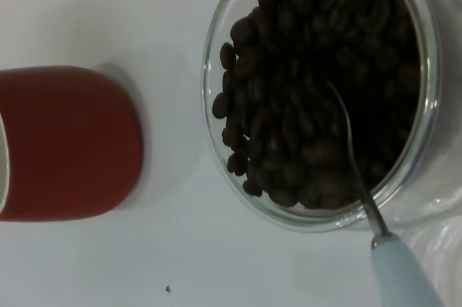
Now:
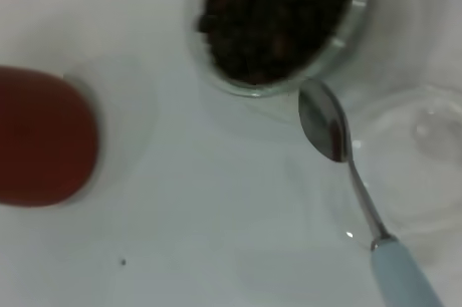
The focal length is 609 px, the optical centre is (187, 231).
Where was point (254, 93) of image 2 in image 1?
[283, 213]
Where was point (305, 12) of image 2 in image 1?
[356, 120]
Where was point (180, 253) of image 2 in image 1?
[223, 296]
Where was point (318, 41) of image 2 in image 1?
[370, 166]
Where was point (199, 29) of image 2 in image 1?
[222, 109]
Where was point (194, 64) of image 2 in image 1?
hidden
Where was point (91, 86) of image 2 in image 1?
[136, 80]
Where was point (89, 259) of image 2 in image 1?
[135, 272]
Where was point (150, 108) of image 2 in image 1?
[196, 122]
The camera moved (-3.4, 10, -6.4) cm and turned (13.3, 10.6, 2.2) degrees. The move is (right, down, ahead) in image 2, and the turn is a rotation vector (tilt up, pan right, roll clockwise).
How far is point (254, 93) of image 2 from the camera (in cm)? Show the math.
Match in image 1: (283, 213)
Lens distortion: small
Without the rotation = (283, 213) rotated by (-13.3, -10.6, -2.2) degrees = (172, 354)
Shift in y = 354 − 93 = 261 px
Pixels from centre = 354 − 231 = 123 px
Depth = (focal length × move down − pixels from centre × move ahead) / shift = (609 × 10 − 123 × (-6.4)) / 261 = (6090 − (-787.2)) / 261 = 6877.2 / 261 = 26.3 cm
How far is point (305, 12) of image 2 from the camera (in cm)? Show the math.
Match in image 1: (356, 120)
Lens distortion: small
Without the rotation = (356, 120) rotated by (-13.3, -10.6, -2.2) degrees = (236, 260)
Shift in y = 260 − 12 = 248 px
Pixels from centre = 260 − 231 = 29 px
Depth = (focal length × move down − pixels from centre × move ahead) / shift = (609 × 10 − 29 × (-6.4)) / 248 = (6090 − (-185.6)) / 248 = 6275.6 / 248 = 25.3 cm
